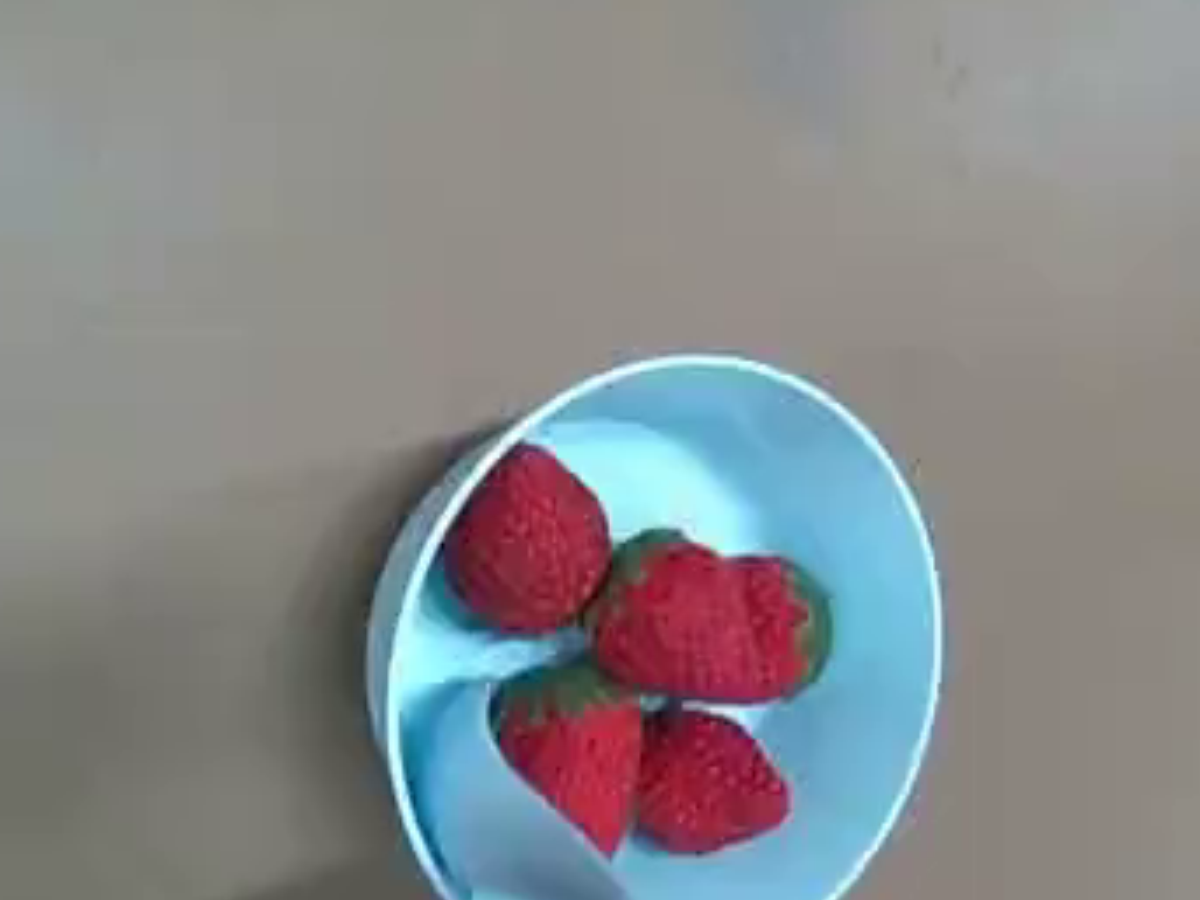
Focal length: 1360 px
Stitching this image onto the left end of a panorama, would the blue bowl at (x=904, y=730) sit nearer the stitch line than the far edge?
yes
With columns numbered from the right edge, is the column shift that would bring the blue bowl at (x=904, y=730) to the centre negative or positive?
positive
